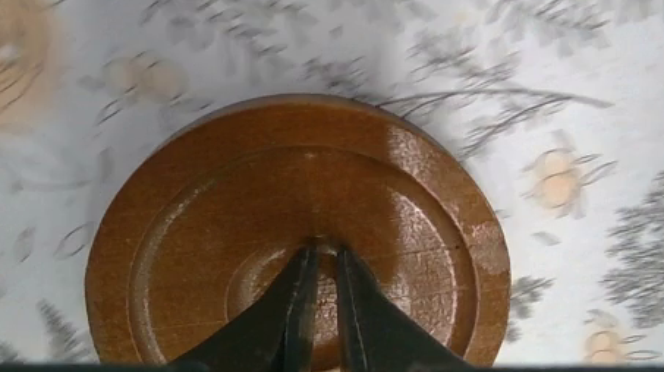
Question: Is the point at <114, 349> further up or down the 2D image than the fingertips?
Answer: down

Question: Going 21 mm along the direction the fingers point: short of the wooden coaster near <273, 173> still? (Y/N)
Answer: N

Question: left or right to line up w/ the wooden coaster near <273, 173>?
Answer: left

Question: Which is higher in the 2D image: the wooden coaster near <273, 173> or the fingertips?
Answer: the wooden coaster near <273, 173>

